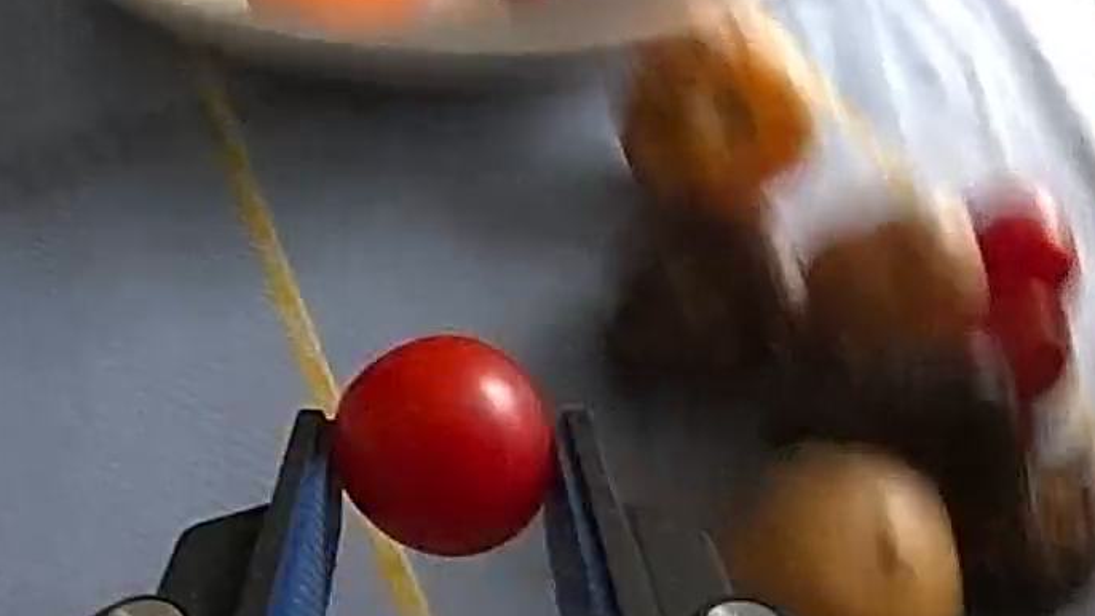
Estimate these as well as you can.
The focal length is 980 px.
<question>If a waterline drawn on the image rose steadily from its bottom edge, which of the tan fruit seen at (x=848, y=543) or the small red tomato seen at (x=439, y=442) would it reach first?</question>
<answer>the tan fruit</answer>
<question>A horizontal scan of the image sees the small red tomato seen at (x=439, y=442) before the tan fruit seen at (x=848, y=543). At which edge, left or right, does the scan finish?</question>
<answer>right</answer>
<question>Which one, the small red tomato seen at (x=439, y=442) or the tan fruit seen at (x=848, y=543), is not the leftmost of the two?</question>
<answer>the tan fruit</answer>
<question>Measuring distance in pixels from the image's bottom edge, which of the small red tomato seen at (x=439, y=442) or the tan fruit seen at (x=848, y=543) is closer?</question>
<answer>the tan fruit</answer>
